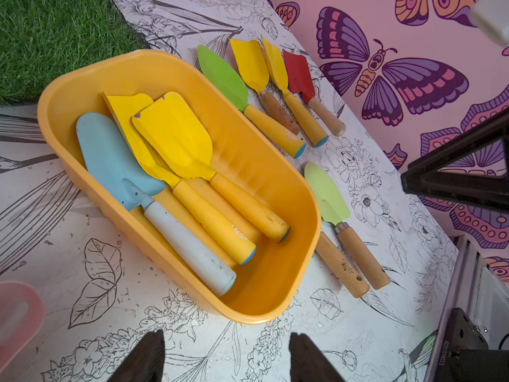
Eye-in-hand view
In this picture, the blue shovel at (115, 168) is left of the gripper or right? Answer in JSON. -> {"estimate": "left"}
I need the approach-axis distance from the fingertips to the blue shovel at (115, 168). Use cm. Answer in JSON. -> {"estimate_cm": 14.0}
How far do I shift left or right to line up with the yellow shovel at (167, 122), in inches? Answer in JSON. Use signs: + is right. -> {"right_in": -2.5}
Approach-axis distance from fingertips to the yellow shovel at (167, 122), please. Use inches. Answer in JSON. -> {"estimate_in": 7.8}
